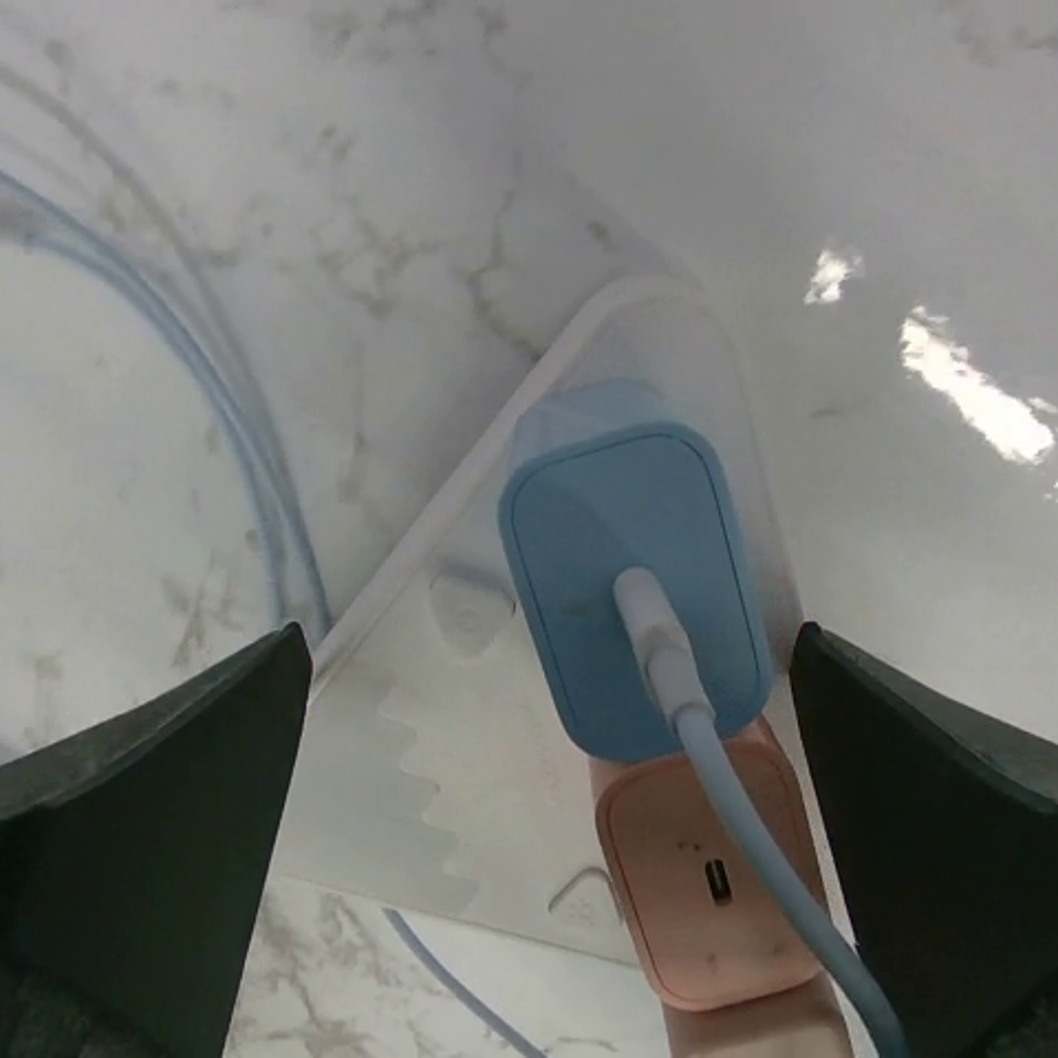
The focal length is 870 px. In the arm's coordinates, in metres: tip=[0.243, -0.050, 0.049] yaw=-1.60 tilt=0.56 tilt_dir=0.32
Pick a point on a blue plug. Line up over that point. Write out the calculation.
Blue plug: pixel (629, 563)
Where the gripper would land: (587, 566)
Offset right in the image ≈ 0.015 m
Offset up in the image ≈ 0.021 m
Image right, in the arm's axes = (cos(yaw), sin(yaw)) = (cos(-1.60), sin(-1.60)) = (-0.029, -1.000)
Image up, in the arm's axes = (-sin(yaw), cos(yaw)) = (1.000, -0.029)
Move = offset right · image right + offset up · image up = 0.015 · (-0.029, -1.000) + 0.021 · (1.000, -0.029) = (0.021, -0.016) m
Target = tip + move = (0.243, -0.050) + (0.021, -0.016) = (0.264, -0.066) m
Distance to move = √(0.021² + (-0.016)²) = 0.026 m
Lined up already (within 0.02 m)? 0.026 ≥ 0.02, so no
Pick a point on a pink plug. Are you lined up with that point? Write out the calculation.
Pink plug: pixel (708, 884)
Where the gripper would land: (587, 566)
Offset right in the image ≈ 0.030 m
Offset up in the image ≈ -0.030 m
Image right, in the arm's axes = (cos(yaw), sin(yaw)) = (cos(-1.60), sin(-1.60)) = (-0.029, -1.000)
Image up, in the arm's axes = (-sin(yaw), cos(yaw)) = (1.000, -0.029)
Move = offset right · image right + offset up · image up = 0.030 · (-0.029, -1.000) + (-0.030) · (1.000, -0.029) = (-0.031, -0.029) m
Target = tip + move = (0.243, -0.050) + (-0.031, -0.029) = (0.212, -0.079) m
Distance to move = √((-0.031)² + (-0.029)²) = 0.042 m
Lined up (within 0.02 m)? 0.042 ≥ 0.02, so no
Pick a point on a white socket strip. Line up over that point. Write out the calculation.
White socket strip: pixel (497, 752)
Where the gripper would land: (587, 566)
Offset right in the image ≈ -0.022 m
Offset up in the image ≈ -0.051 m
Image right, in the arm's axes = (cos(yaw), sin(yaw)) = (cos(-1.60), sin(-1.60)) = (-0.029, -1.000)
Image up, in the arm's axes = (-sin(yaw), cos(yaw)) = (1.000, -0.029)
Move = offset right · image right + offset up · image up = -0.022 · (-0.029, -1.000) + (-0.051) · (1.000, -0.029) = (-0.050, 0.023) m
Target = tip + move = (0.243, -0.050) + (-0.050, 0.023) = (0.193, -0.027) m
Distance to move = √((-0.050)² + 0.023²) = 0.055 m
Lined up already (within 0.02 m)? 0.055 ≥ 0.02, so no
